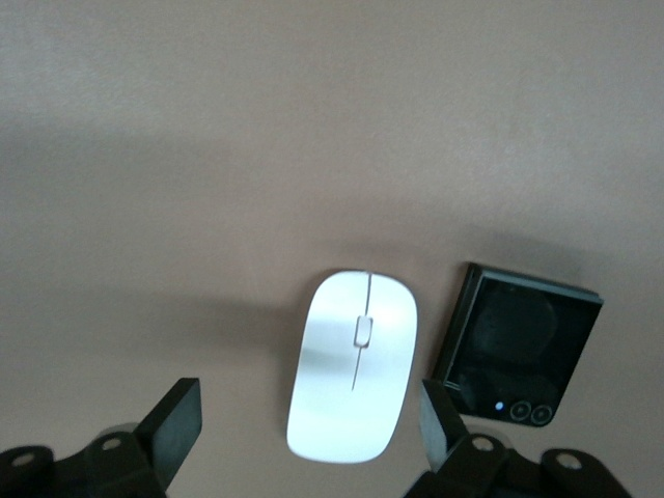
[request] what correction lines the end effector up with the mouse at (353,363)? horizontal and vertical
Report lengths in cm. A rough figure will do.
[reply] 2 cm right, 1 cm up
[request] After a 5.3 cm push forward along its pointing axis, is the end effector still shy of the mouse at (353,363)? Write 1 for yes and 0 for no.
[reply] 0
